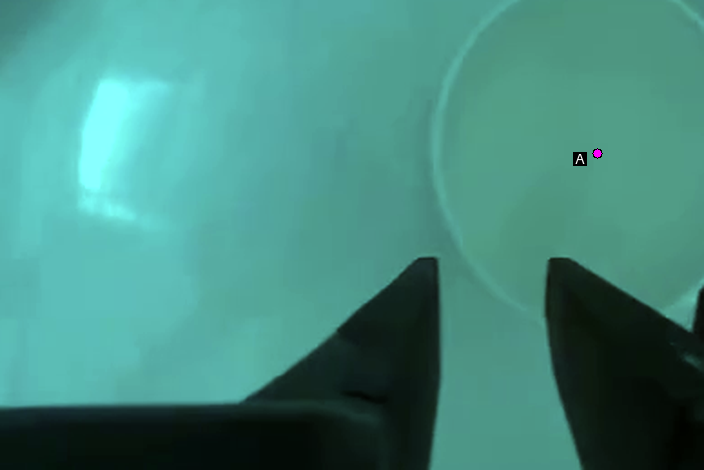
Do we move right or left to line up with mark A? Right, I think.
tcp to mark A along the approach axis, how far Mark A is 22.3 cm ahead.
